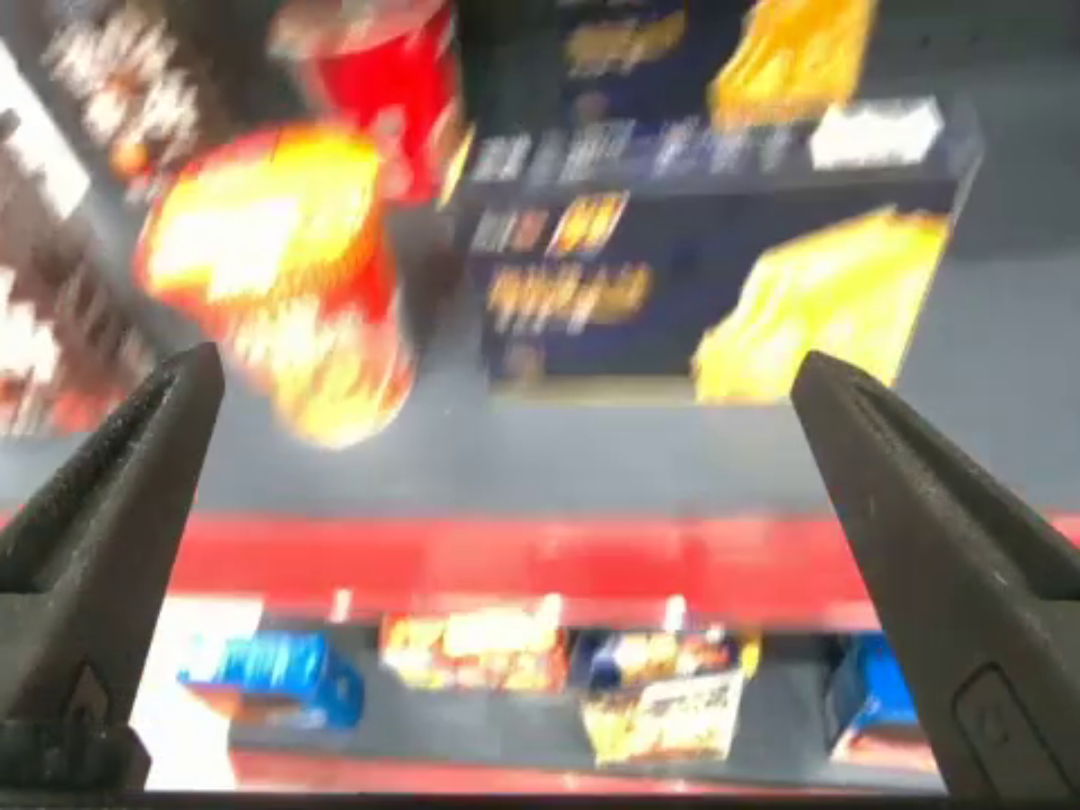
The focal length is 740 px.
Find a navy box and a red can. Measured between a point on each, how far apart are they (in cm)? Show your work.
Navy box: at (687, 250), depth: about 24.8 cm
Red can: at (367, 48), depth: about 34.7 cm
Gap in the image plane: about 16.6 cm
Depth gap = 34.7 - 24.8 = 9.9 cm
Distance = sqrt(gap in the image plane^2 + depth gap^2) = sqrt(16.6^2 + 9.9^2) = 19.3 cm
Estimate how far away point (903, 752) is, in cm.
52.6
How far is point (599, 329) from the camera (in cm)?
28.2
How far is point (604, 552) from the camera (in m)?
0.276
